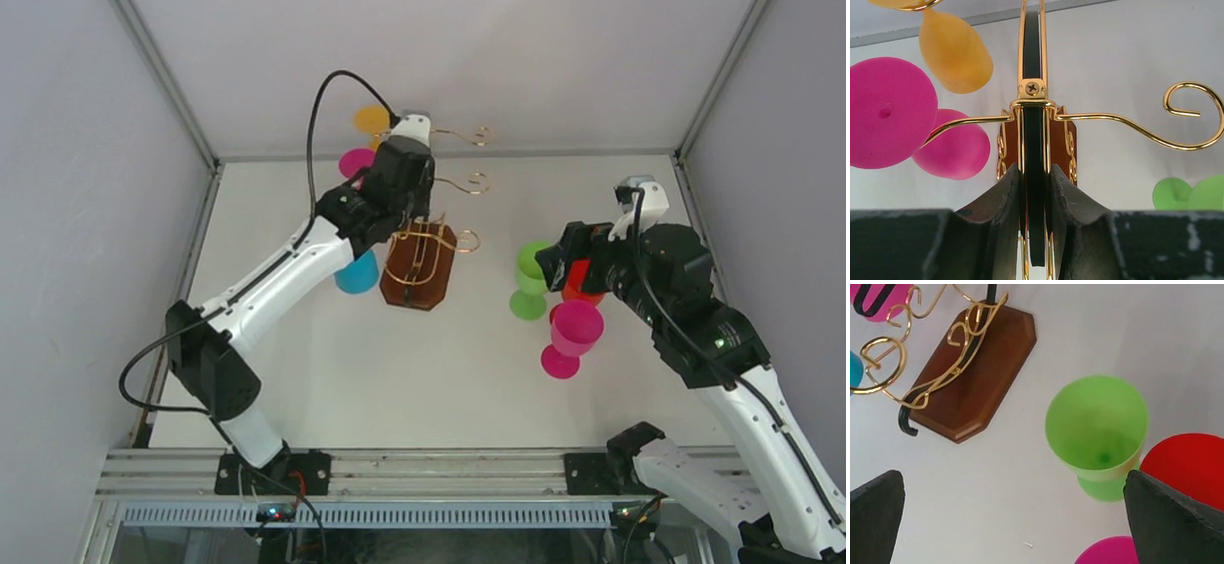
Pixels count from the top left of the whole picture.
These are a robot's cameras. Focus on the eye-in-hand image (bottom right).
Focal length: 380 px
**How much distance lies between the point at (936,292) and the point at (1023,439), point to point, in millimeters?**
I'd say 317 mm.

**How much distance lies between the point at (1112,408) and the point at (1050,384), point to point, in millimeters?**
I'd say 184 mm.

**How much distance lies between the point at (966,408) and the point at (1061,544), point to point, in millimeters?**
I'd say 220 mm.

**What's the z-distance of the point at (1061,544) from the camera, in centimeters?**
Estimated at 44.2 cm.

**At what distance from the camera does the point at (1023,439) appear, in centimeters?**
Roughly 50.2 cm.

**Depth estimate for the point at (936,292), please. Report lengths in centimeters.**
63.7 cm from the camera.

